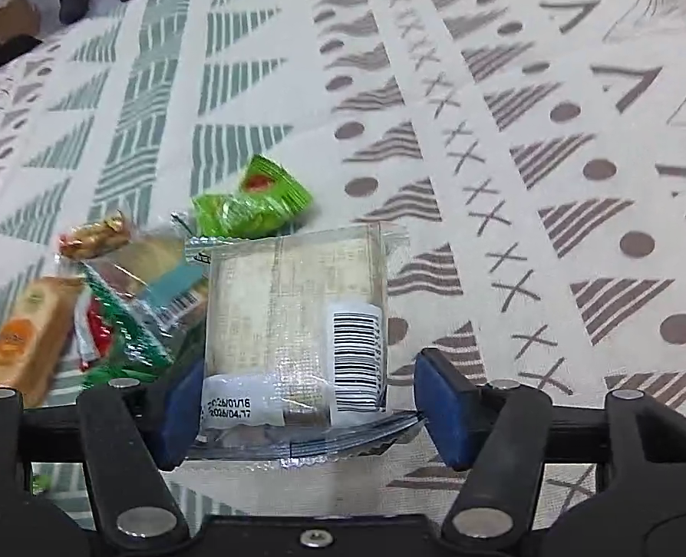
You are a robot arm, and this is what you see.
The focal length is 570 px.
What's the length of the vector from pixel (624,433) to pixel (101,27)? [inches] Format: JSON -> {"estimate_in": 25.0}
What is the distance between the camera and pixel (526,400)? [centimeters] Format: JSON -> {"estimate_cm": 9.2}
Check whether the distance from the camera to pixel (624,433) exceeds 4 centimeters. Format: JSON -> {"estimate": true}
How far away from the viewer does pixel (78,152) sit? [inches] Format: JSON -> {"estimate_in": 16.5}
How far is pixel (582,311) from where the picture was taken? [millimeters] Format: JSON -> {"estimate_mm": 224}
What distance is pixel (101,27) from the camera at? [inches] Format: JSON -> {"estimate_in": 21.5}
